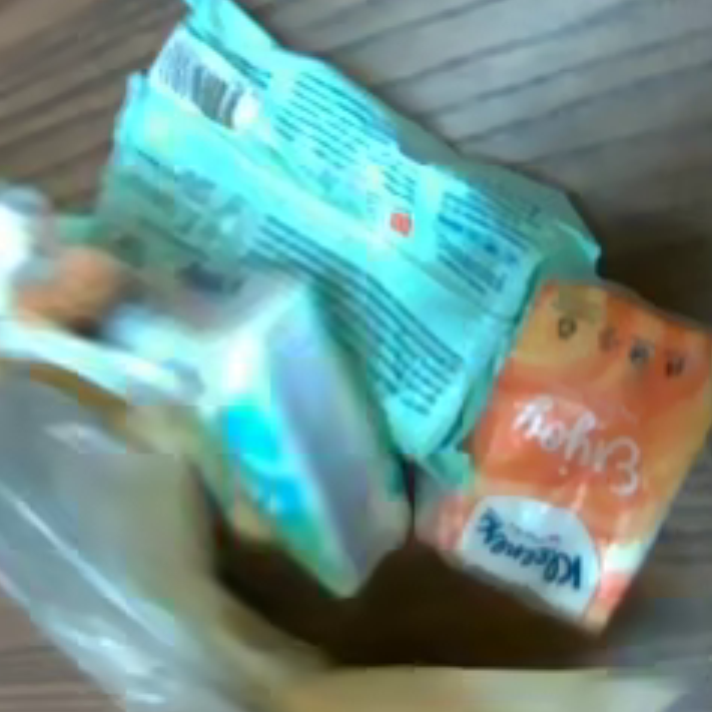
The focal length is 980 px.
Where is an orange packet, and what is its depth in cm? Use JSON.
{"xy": [596, 416], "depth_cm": 21.6}
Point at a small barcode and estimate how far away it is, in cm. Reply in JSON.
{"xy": [190, 70], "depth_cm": 22.9}
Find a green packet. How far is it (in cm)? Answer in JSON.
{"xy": [277, 175], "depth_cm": 22.8}
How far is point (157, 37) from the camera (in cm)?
25.0
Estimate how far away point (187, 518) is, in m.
0.227
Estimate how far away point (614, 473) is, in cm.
21.6
